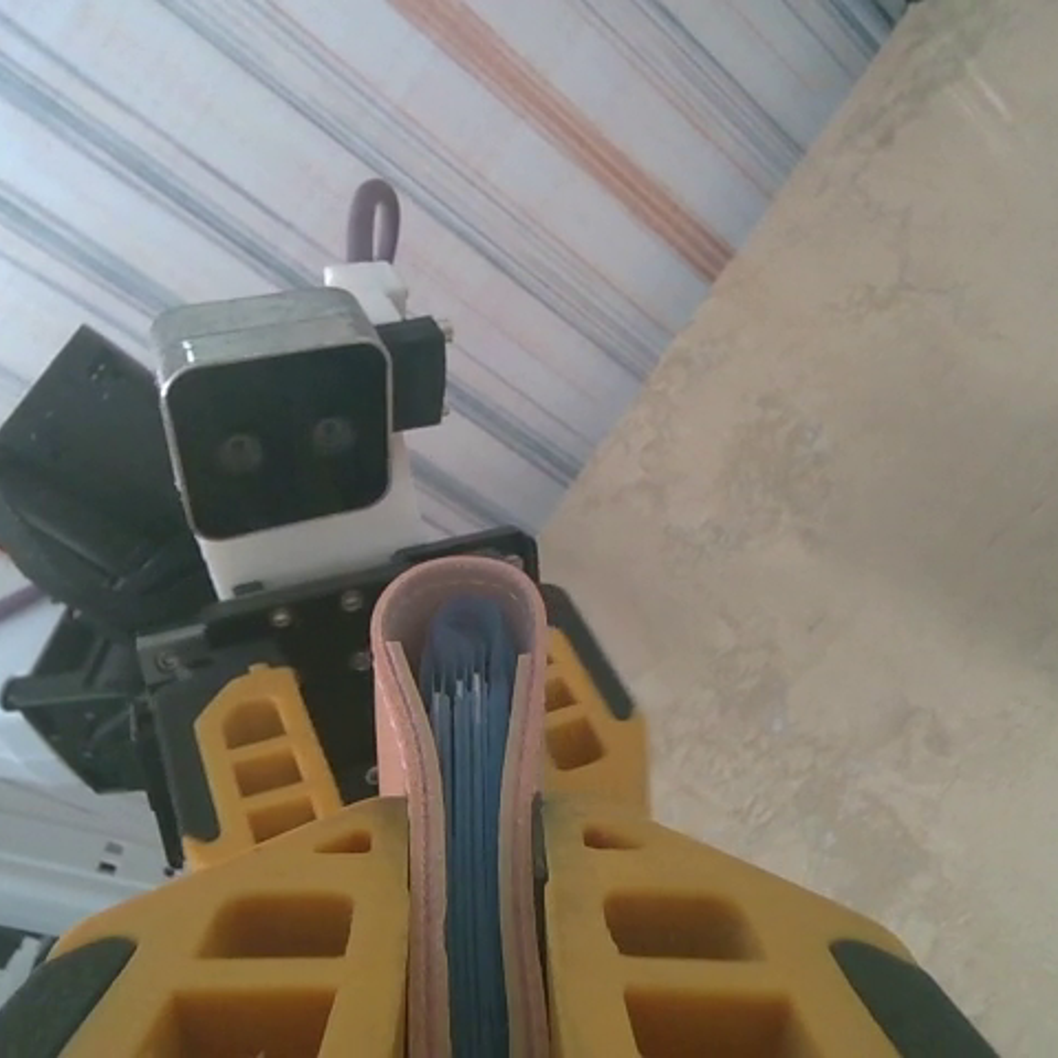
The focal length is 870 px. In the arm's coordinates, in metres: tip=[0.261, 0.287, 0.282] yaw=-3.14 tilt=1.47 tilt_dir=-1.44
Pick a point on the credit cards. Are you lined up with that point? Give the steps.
Credit cards: pixel (479, 717)
Where the gripper would land if lowered straight down: (483, 836)
Offset right in the picture ≈ 0.005 m
Offset up in the picture ≈ 0.010 m
Picture right, in the arm's axes = (cos(yaw), sin(yaw)) = (cos(-3.14), sin(-3.14)) = (-1.000, -0.002)
Picture up, in the arm's axes = (-sin(yaw), cos(yaw)) = (0.002, -1.000)
Move = offset right × picture right + offset up × picture up = 0.005 × (-1.000, -0.002) + 0.010 × (0.002, -1.000) = (-0.005, -0.010) m
Goal = tip + move = (0.261, 0.287) + (-0.005, -0.010) = (0.256, 0.277) m
Distance to move = √((-0.005)² + (-0.010)²) = 0.011 m
Lined up (within 0.02 m)? 0.011 < 0.02, so yes
